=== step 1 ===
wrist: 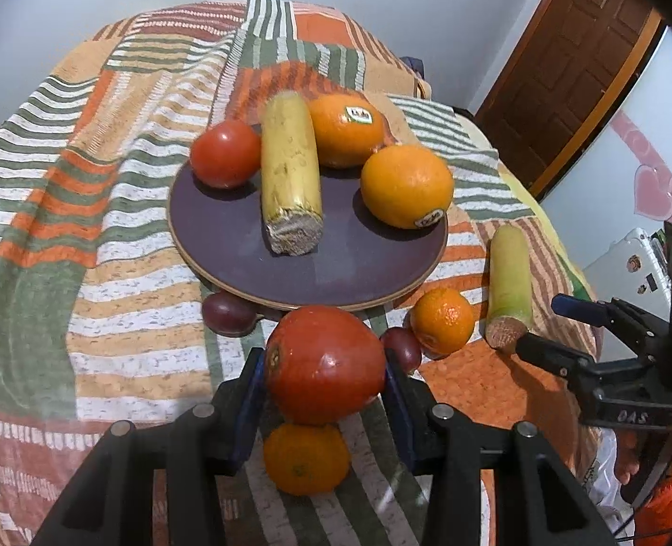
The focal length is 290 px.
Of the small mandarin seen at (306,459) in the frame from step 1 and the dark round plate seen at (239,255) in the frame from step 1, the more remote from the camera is the dark round plate.
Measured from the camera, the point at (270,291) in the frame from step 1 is 14 cm away.
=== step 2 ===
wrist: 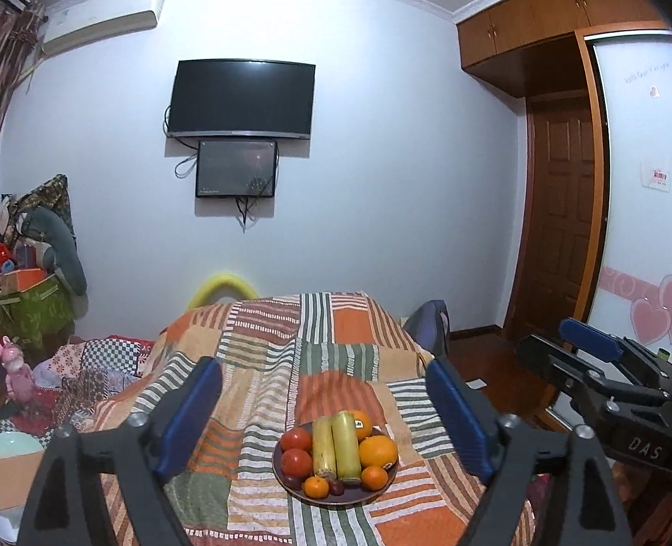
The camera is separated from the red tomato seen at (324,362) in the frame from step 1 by 9 cm.
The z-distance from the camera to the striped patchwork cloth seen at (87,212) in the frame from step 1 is 16 cm.
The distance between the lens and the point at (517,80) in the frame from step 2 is 147 cm.
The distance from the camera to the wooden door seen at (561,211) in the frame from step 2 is 160 cm.
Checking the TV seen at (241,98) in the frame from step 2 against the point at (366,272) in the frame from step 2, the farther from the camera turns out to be the point at (366,272) in the frame from step 2.
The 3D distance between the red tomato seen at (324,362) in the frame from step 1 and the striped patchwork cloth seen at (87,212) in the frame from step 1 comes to 21 cm.
